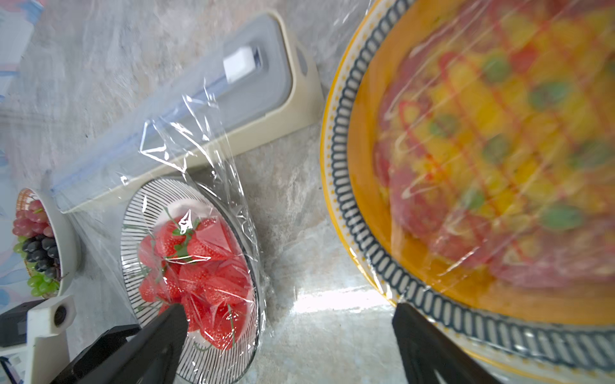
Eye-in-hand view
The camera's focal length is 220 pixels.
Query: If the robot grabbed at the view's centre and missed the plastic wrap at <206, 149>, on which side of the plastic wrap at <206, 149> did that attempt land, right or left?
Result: right
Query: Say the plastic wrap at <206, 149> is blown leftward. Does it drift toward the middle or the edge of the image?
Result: the edge
